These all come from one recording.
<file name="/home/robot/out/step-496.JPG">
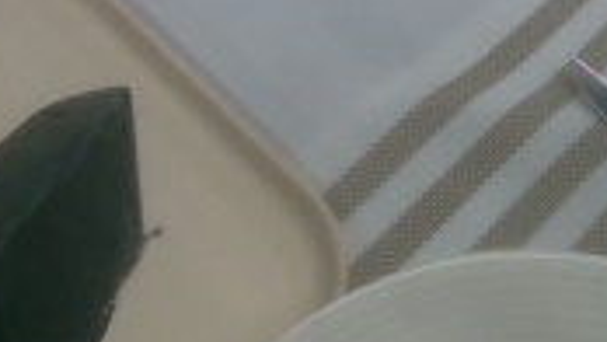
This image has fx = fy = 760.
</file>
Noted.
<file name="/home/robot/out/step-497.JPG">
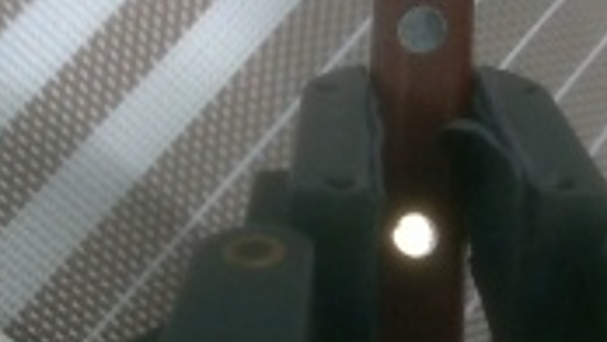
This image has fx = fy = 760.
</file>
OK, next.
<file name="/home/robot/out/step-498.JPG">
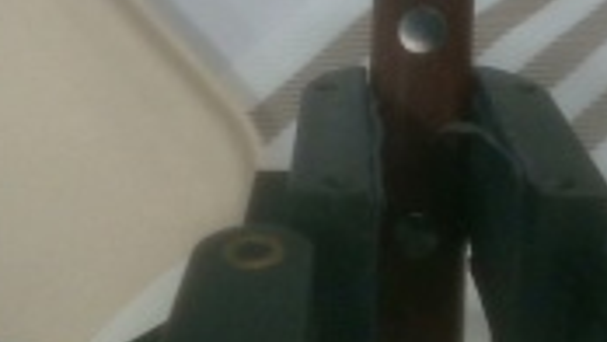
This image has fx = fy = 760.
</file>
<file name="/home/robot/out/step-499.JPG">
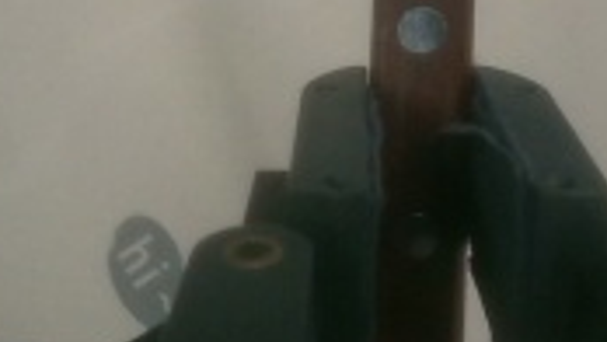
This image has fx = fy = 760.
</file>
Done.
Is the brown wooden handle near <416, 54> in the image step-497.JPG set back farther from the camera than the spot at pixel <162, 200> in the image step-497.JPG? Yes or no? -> no
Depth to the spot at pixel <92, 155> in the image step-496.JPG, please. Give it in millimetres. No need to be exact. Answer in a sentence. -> That's 85 millimetres.
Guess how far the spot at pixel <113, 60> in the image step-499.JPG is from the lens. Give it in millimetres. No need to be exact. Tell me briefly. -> Around 221 millimetres.
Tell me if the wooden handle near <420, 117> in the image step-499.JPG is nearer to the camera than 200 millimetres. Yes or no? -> yes
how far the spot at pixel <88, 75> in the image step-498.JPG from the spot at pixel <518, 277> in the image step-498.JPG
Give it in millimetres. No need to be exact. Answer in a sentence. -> I get 188 millimetres.
